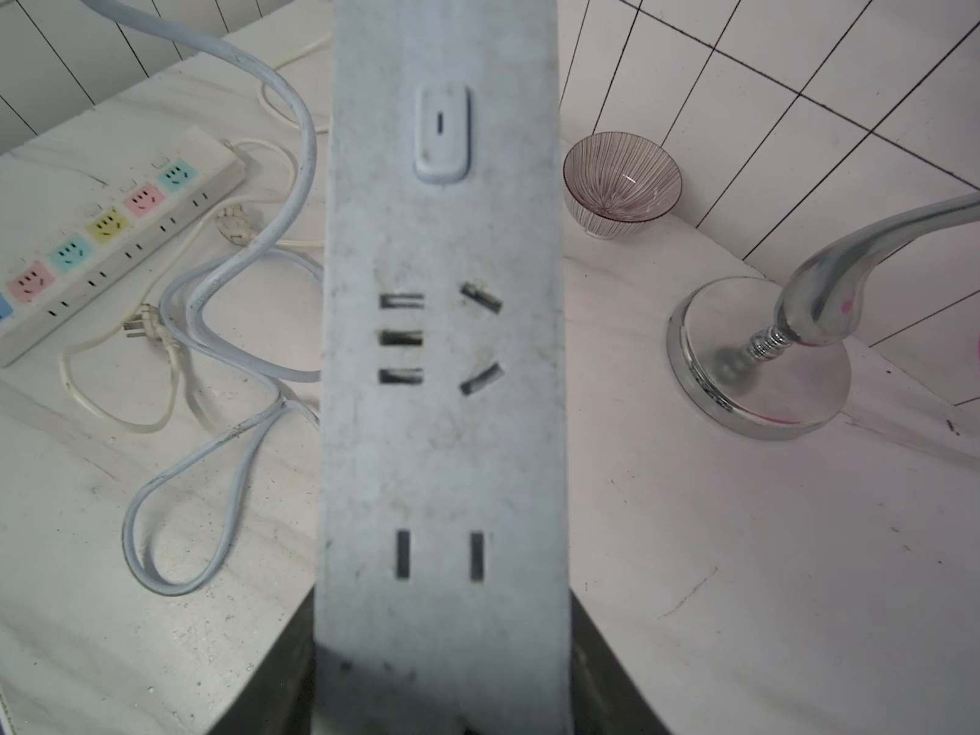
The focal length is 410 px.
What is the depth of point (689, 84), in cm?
37.8
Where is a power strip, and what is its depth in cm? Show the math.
Position in the image: (8, 312)
Edge pixels: (76, 218), (118, 277)
Apparent size = √((118 - 76)² + (277 - 218)²) = 72 px
Actual size ≈ 7.0 cm
Distance from the camera = focal length · actual size / apparent size = 410 · 7.0 / 72 = 39.9 cm
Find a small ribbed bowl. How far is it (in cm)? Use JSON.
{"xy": [624, 185], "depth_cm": 44.4}
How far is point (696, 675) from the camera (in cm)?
29.5
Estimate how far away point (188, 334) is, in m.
0.395
